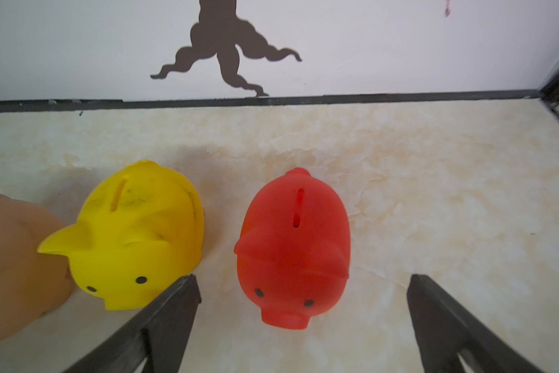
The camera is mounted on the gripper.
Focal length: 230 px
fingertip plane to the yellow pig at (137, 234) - 6 centimeters
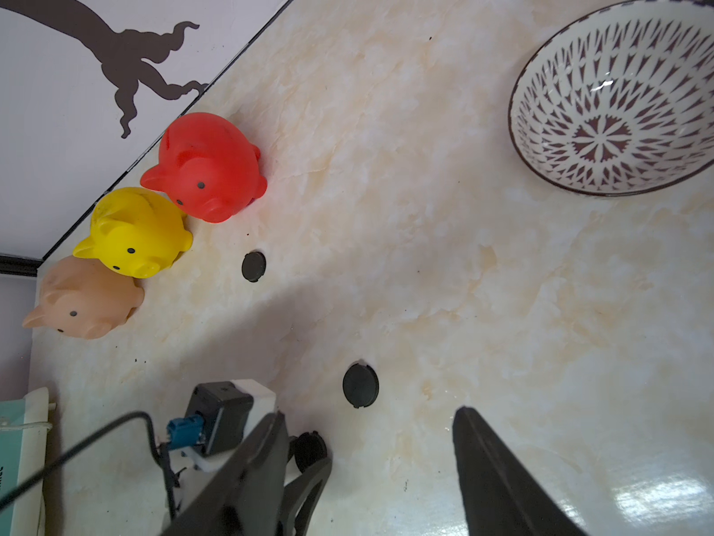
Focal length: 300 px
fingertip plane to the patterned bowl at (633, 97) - 17 centimeters
